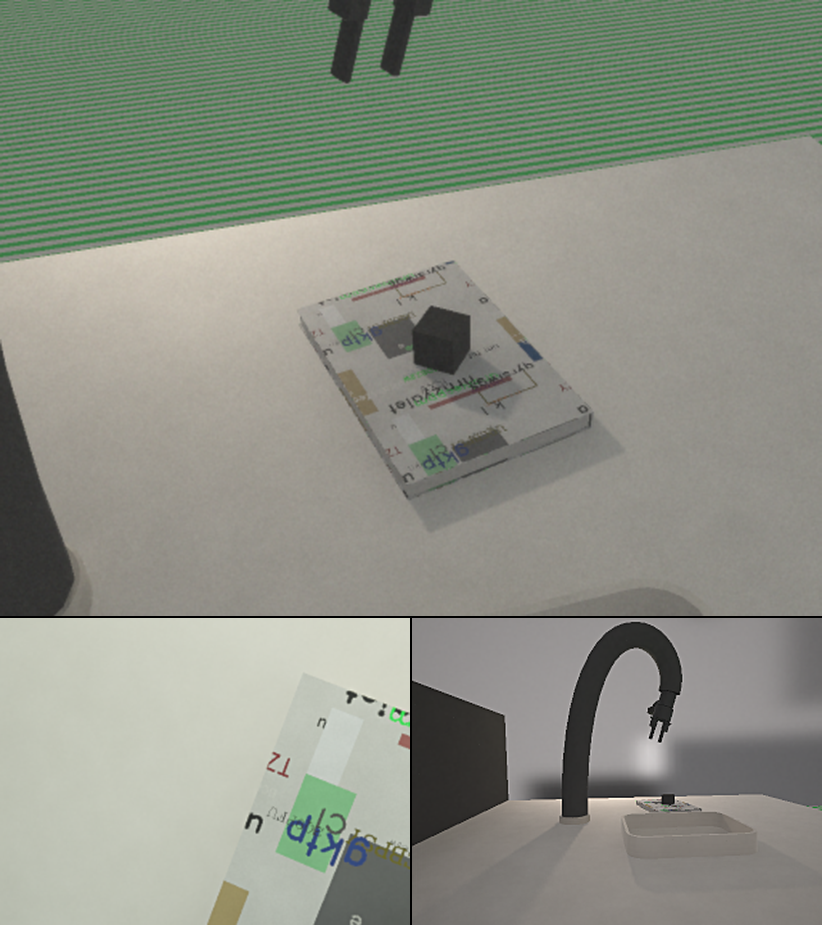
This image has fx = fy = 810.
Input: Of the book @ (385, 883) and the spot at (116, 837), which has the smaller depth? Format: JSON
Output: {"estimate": "book @ (385, 883)"}
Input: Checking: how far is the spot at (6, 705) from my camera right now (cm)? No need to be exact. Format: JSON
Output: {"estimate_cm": 39}
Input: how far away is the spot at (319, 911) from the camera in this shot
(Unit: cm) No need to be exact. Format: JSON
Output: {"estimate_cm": 33}
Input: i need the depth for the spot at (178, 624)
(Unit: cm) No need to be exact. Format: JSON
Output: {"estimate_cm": 36}
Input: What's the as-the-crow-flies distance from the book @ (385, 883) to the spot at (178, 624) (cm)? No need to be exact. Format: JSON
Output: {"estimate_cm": 14}
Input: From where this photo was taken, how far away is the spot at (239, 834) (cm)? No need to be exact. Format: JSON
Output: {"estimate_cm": 35}
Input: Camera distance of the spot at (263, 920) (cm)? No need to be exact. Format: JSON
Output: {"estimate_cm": 33}
